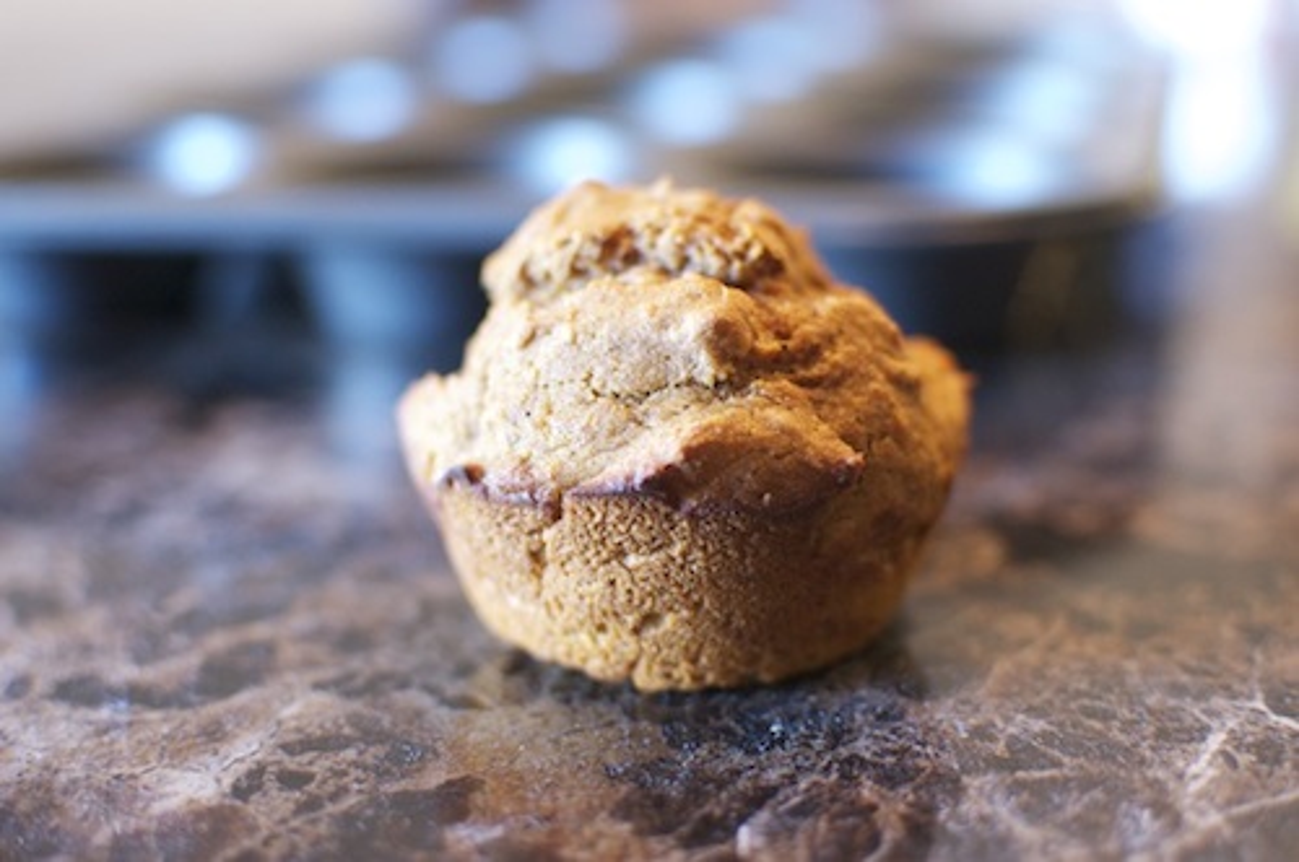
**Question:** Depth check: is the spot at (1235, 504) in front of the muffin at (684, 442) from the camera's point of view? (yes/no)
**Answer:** no

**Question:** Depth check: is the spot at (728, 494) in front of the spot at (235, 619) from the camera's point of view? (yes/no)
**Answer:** yes

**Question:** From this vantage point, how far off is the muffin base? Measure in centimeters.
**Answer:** 27.8

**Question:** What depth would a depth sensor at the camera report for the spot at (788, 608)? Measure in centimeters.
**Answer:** 28.4

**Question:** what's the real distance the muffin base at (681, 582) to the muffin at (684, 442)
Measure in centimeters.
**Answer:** 2.2

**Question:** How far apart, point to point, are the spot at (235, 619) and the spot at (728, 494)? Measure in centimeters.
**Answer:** 8.9

